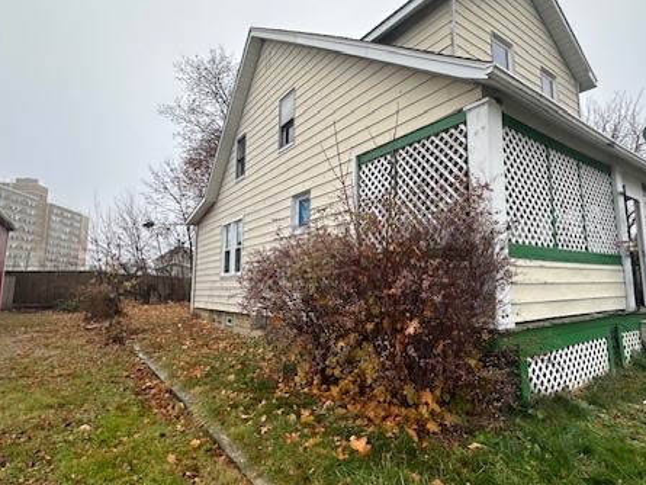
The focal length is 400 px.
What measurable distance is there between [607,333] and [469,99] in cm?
423

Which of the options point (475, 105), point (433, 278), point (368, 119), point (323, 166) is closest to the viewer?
point (433, 278)

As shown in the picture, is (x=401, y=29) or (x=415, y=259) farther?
(x=401, y=29)

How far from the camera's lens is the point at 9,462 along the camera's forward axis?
3.67 m

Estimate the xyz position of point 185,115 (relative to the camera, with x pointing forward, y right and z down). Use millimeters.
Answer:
(23762, -7775, -7360)

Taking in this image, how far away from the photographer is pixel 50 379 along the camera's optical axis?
6.21 m

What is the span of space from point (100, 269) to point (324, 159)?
11.9 metres

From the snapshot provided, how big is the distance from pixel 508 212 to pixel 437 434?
8.54 ft

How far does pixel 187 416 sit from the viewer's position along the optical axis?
4629 mm

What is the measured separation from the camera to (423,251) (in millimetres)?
3744

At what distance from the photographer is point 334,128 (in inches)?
291

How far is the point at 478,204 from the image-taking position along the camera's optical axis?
3.94 m

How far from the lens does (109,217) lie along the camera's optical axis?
866 inches

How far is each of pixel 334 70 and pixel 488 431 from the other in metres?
6.45

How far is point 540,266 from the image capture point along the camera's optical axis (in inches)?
192

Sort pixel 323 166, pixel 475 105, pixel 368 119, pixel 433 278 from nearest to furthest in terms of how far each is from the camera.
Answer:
pixel 433 278
pixel 475 105
pixel 368 119
pixel 323 166

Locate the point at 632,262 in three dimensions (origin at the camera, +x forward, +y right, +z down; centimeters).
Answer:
(737, 606, 38)

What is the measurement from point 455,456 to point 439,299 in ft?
4.01

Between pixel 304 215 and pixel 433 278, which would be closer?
pixel 433 278

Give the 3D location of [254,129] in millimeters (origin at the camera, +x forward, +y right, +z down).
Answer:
(10982, -1776, -3057)

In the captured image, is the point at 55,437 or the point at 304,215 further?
the point at 304,215

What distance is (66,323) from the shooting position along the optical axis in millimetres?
12949

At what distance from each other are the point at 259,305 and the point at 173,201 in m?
21.4
